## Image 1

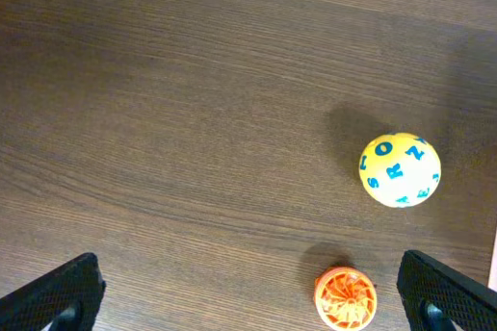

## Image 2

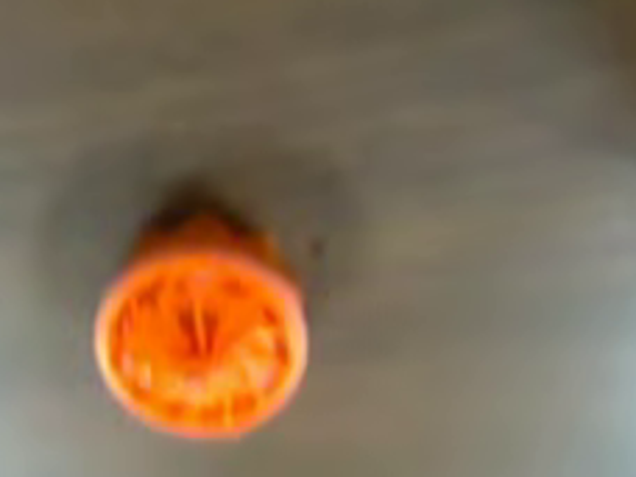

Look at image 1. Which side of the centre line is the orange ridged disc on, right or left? right
